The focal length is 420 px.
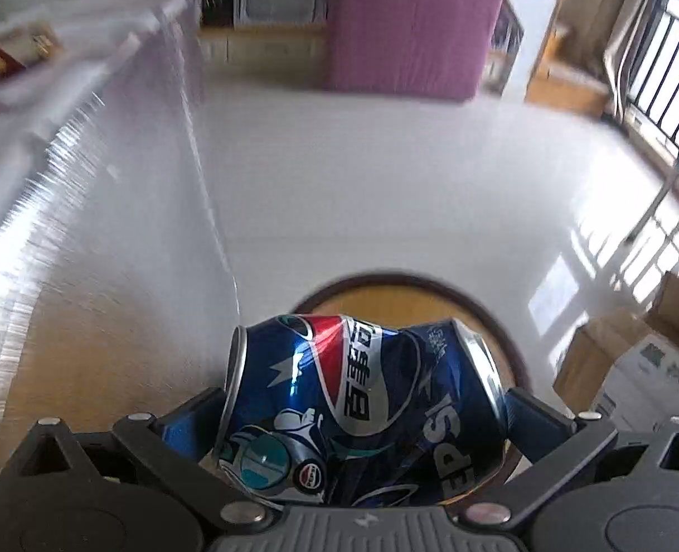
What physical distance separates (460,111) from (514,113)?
354mm

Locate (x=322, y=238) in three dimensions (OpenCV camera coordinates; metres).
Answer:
(-0.048, -0.104, 1.159)

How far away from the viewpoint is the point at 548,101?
2011 millimetres

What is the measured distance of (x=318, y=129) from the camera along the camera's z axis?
1535 mm

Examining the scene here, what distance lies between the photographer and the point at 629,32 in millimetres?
1748

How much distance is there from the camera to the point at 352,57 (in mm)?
1612

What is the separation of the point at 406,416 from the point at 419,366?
16mm

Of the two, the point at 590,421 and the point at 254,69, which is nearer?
the point at 590,421

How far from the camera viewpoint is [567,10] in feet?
6.330

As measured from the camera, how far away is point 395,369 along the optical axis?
0.127m

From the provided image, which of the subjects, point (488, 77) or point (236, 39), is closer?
point (236, 39)

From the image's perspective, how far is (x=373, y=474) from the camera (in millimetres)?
109

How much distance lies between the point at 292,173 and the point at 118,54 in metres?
1.172

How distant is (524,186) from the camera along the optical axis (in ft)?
4.815

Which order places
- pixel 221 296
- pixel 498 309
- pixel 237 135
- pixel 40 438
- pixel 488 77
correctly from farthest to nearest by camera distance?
pixel 488 77 > pixel 237 135 > pixel 498 309 > pixel 221 296 > pixel 40 438

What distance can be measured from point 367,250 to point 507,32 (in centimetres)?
150.9

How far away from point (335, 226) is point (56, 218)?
42.12 inches

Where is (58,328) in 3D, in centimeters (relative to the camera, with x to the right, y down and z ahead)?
(-11.4, 2.0, 13.9)

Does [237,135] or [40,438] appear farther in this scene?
[237,135]

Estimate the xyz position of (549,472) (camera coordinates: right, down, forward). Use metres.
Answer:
(0.041, 0.038, 0.067)

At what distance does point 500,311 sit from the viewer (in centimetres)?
105.7

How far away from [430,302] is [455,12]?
161.3cm

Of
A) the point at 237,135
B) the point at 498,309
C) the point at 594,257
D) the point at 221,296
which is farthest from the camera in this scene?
the point at 237,135
